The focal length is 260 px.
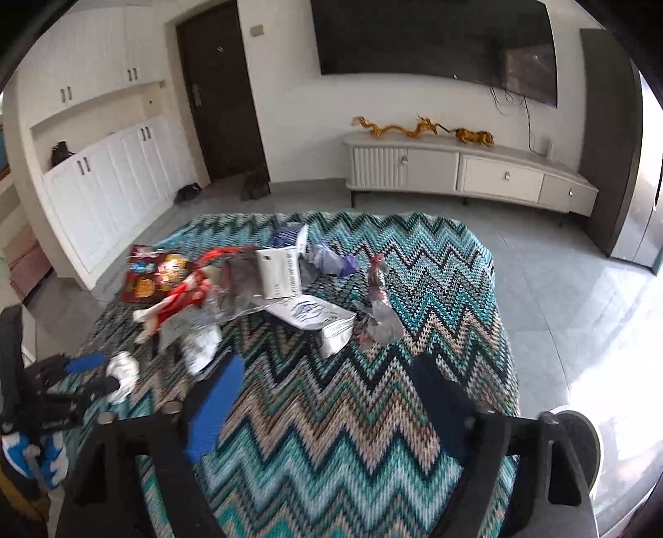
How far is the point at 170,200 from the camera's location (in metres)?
2.036

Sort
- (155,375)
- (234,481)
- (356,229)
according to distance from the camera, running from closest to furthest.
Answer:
(234,481)
(155,375)
(356,229)

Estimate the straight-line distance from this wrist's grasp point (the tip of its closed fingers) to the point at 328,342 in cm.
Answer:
8.5

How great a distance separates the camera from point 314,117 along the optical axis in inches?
52.62

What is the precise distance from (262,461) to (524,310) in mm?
1029

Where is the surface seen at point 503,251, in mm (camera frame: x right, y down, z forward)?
(873, -185, 1035)

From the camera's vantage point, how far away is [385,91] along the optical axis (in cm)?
113.2

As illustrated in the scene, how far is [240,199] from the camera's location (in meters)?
1.806

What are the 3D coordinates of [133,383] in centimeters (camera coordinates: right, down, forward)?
(-22.6, 11.1, 21.8)

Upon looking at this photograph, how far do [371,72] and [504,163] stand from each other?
913 millimetres

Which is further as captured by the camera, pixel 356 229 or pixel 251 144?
pixel 251 144

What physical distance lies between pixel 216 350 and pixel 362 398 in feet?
0.535

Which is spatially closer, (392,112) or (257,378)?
(257,378)

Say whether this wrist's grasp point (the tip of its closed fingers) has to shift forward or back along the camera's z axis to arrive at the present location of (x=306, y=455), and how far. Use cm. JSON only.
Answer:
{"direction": "forward", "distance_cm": 4.3}

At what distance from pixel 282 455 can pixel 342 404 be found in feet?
0.224

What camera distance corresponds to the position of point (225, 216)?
485 millimetres

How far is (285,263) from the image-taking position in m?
0.242

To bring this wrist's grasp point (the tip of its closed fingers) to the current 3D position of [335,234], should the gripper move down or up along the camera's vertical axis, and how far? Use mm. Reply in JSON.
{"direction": "up", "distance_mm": 121}

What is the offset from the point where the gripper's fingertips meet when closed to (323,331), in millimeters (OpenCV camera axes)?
(-4, 0, 83)

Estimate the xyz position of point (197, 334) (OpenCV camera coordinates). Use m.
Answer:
(-0.114, 0.040, 0.200)

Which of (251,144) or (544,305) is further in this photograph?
(251,144)

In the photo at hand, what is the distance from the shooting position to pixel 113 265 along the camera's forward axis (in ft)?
4.857

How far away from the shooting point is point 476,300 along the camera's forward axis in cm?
26.2

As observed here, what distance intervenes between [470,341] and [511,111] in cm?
176.3

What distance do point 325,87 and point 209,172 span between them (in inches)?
67.97

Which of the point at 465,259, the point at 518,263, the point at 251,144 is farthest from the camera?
the point at 251,144

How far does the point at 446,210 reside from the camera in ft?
4.392
